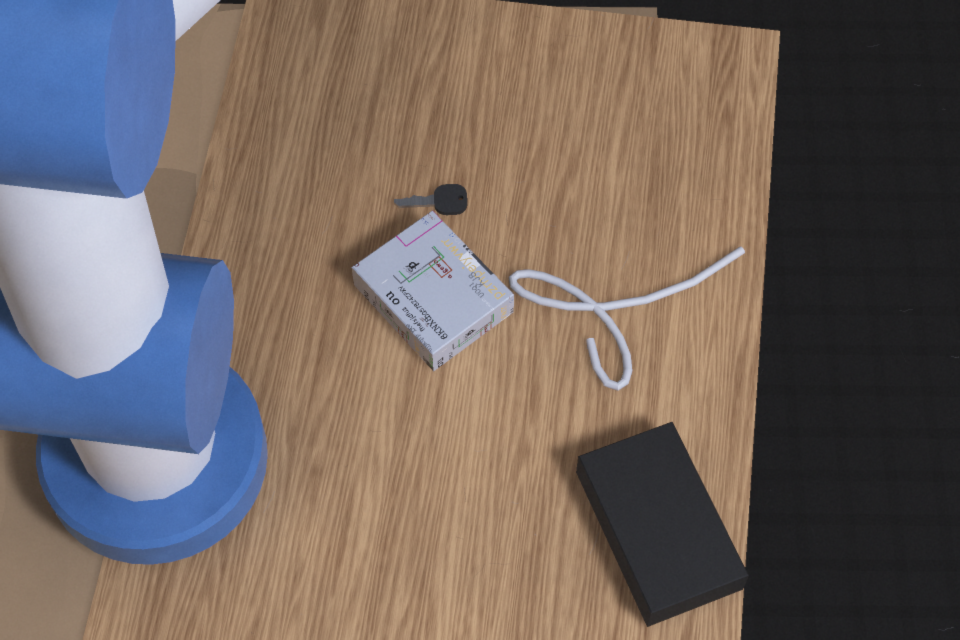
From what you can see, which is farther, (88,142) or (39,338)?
(39,338)

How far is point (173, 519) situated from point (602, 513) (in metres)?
0.264

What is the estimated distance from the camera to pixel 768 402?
1971 millimetres

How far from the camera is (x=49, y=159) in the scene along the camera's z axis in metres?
0.701

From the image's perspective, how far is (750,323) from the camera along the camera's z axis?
3.693ft

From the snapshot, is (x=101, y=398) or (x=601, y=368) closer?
(x=101, y=398)

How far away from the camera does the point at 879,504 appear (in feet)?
6.266

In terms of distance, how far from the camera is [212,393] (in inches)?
37.19

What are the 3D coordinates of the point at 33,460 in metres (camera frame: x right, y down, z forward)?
(-0.288, 0.091, 1.080)

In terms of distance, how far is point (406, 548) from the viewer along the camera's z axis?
1.050 metres

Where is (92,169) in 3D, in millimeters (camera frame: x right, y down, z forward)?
(-162, -63, 702)

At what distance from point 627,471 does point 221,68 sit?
437 millimetres

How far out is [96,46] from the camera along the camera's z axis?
677 mm

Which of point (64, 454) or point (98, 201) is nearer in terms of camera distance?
point (98, 201)

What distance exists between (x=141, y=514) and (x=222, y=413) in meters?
0.081

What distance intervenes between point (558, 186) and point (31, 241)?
48.2 centimetres

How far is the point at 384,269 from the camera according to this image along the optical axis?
1115mm
